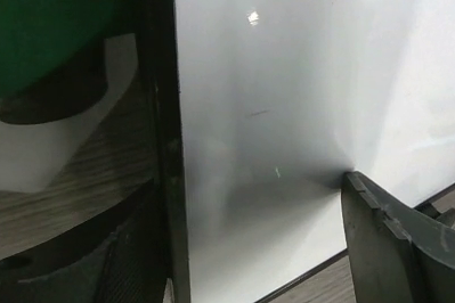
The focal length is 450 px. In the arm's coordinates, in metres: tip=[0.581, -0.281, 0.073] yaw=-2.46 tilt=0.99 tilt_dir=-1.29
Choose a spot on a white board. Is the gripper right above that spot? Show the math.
White board: at (395, 11)
Going straight down, the gripper lands at: (263, 178)
Offset right in the image ≈ 0.017 m
Offset up in the image ≈ 0.048 m
Image right, in the arm's axes = (cos(yaw), sin(yaw)) = (cos(-2.46), sin(-2.46)) = (-0.777, -0.630)
Image up, in the arm's axes = (-sin(yaw), cos(yaw)) = (0.630, -0.777)
Move = offset right × image right + offset up × image up = 0.017 × (-0.777, -0.630) + 0.048 × (0.630, -0.777) = (0.017, -0.048) m
Target = tip + move = (0.581, -0.281) + (0.017, -0.048) = (0.598, -0.329) m
Length of the move = √(0.017² + (-0.048)²) = 0.051 m
Lined up (within 0.02 m)? 0.051 ≥ 0.02, so no
